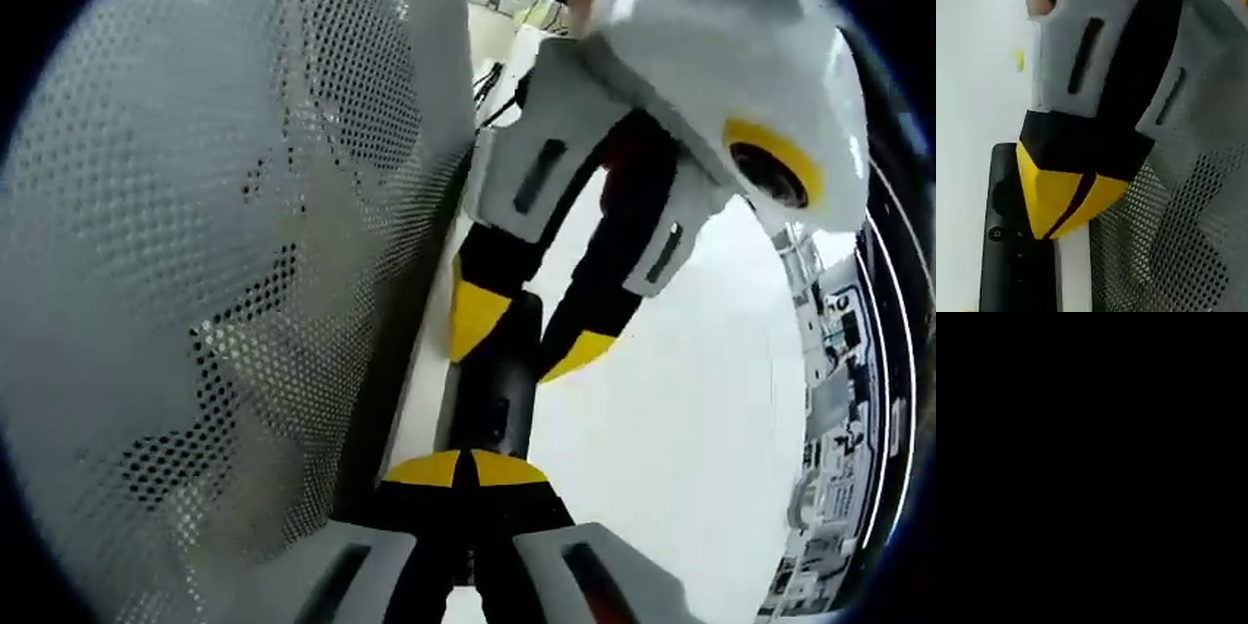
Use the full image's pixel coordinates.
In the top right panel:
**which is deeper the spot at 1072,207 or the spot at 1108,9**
the spot at 1072,207

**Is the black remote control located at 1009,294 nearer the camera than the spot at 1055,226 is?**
yes

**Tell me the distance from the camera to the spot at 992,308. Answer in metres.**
0.097 m

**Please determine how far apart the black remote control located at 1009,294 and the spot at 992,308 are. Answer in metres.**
0.010 m

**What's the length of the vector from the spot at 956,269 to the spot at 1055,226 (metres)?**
0.062 m

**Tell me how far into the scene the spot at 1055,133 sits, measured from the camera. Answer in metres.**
0.095 m

